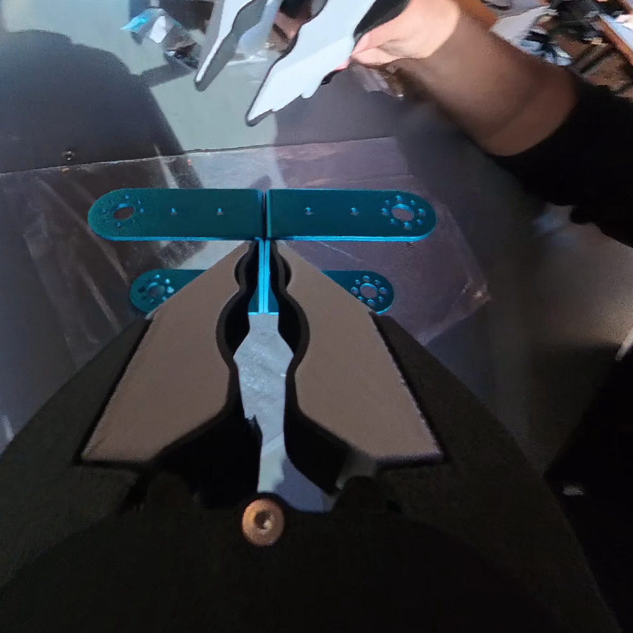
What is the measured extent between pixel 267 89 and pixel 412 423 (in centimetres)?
17.0

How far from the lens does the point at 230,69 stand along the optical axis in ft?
0.885

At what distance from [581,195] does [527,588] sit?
459mm

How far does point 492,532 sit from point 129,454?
0.057 metres

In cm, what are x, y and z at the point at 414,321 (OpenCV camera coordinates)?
(6.6, 0.1, 27.6)

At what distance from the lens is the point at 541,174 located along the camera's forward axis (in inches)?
16.50

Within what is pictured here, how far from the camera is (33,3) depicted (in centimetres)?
19.5

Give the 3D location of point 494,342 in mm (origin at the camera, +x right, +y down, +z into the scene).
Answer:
(135, 17, 317)

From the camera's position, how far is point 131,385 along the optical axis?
0.074 metres

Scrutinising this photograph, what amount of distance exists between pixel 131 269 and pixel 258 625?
0.550ft

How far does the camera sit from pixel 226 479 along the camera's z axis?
16.8 centimetres

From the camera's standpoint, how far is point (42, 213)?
0.528 ft

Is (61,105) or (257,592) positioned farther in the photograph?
(61,105)

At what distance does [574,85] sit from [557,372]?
10.80 inches

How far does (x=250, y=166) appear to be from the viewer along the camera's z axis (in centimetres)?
24.6

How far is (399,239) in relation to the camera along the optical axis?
138 mm

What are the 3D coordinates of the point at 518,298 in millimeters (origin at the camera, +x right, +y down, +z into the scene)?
(177, -19, 363)

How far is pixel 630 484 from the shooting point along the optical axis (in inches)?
10.38

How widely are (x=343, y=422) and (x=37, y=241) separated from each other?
6.57 inches
